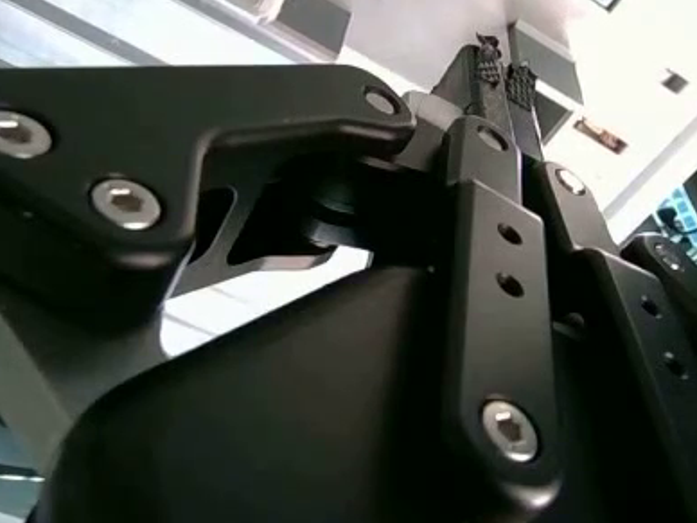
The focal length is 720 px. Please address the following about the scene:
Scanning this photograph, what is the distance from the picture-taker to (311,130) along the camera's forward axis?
106mm

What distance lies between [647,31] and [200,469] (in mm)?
301

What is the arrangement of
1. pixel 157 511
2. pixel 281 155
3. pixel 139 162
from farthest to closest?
pixel 281 155 → pixel 139 162 → pixel 157 511

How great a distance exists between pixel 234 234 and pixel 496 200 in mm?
41

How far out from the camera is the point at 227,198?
0.104 m

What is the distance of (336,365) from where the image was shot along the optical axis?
0.255ft

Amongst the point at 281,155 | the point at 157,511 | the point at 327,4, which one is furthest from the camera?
the point at 327,4

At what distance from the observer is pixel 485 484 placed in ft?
0.216

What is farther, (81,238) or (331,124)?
(331,124)

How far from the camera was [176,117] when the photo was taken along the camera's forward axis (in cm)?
9.3

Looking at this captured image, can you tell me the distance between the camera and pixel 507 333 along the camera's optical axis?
3.27 inches

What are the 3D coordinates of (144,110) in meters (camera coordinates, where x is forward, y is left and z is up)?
(0.092, 0.025, 0.019)

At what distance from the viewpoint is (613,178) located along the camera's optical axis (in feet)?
1.151

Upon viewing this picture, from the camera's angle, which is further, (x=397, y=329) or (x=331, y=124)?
(x=331, y=124)

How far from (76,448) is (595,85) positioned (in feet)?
1.006

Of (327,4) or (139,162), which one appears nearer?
(139,162)

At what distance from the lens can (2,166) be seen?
7.6 cm

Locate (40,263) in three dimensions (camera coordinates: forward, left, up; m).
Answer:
(0.077, 0.032, 0.000)

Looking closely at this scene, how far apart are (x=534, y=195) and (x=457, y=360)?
0.062 m

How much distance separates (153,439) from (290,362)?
17 mm

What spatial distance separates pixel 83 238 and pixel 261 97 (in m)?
0.039

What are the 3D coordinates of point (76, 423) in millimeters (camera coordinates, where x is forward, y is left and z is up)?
(65, 24, -14)

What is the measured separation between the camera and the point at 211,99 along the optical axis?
99 mm
